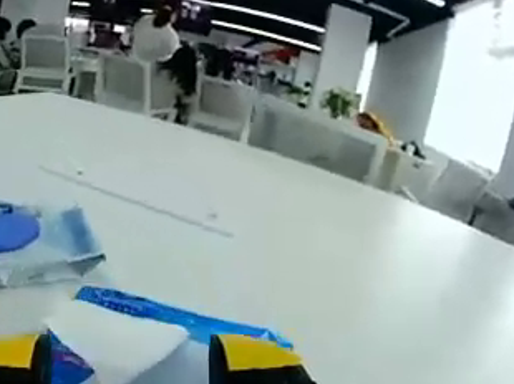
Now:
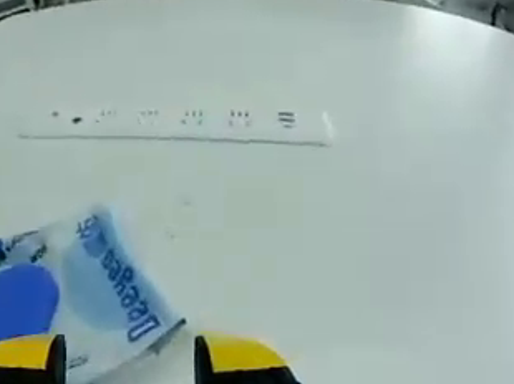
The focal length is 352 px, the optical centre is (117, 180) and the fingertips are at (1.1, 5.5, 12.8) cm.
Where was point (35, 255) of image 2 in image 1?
[32, 216]
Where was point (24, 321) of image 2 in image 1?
[14, 236]
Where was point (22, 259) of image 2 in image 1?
[23, 214]
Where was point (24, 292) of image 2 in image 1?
[17, 226]
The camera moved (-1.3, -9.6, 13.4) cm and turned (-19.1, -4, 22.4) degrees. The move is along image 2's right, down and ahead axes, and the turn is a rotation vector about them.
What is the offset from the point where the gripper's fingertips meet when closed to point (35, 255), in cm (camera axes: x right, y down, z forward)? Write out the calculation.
Match in image 1: (32, 216)
Lens distortion: small
Corrected for the turn = (32, 216) rotated by (19.1, 4, -22.4) degrees = (54, 126)
Disparity in y = 126 - 255 = -129 px
Pixels from centre = 126 - 180 = -54 px
Depth = (focal length * move down - pixels from centre * move ahead) / disparity = (352 * (-9.6) - (-54) * 13.4) / (-129) = (-3379.2 - (-723.6)) / (-129) = -2655.6 / (-129) = 20.6 cm
Right of the camera: about -5.0 cm
Down from the camera: about 4.6 cm
Offset = (right, down, depth) - fingertips = (-5.0, 4.6, 20.6) - (1.1, 5.5, 12.8) = (-6.1, -0.9, 7.8) cm
If I closed now, would that point be between the fingertips? no
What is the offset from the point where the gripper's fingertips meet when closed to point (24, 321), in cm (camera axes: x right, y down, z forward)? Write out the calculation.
Match in image 1: (14, 236)
Lens distortion: noticeable, but triangulation still works here
Corrected for the turn = (14, 236) rotated by (19.1, 4, -22.4) degrees = (47, 150)
Disparity in y = 150 - 321 = -171 px
Pixels from centre = 150 - 180 = -30 px
Depth = (focal length * move down - pixels from centre * move ahead) / disparity = (352 * (-9.6) - (-30) * 13.4) / (-171) = (-3379.2 - (-402)) / (-171) = -2977.2 / (-171) = 17.4 cm
Right of the camera: about -5.0 cm
Down from the camera: about 7.7 cm
Offset = (right, down, depth) - fingertips = (-5.0, 7.7, 17.4) - (1.1, 5.5, 12.8) = (-6.1, 2.2, 4.6) cm
If I closed now, would that point be between the fingertips? no
